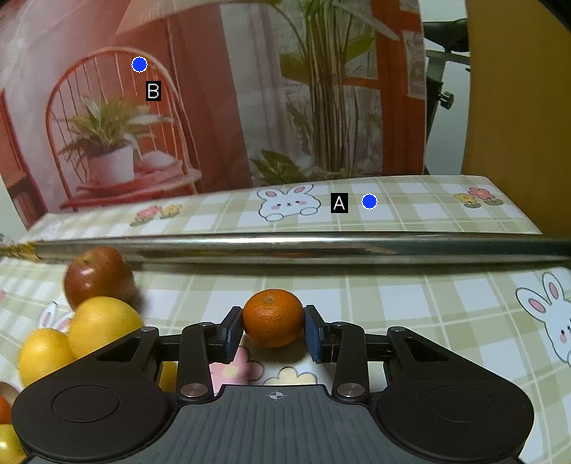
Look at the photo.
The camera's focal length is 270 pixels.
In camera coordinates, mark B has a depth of 39.0 centimeters.
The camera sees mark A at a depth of 29.2 centimeters.
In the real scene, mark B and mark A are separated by 50.3 centimeters, point to point.
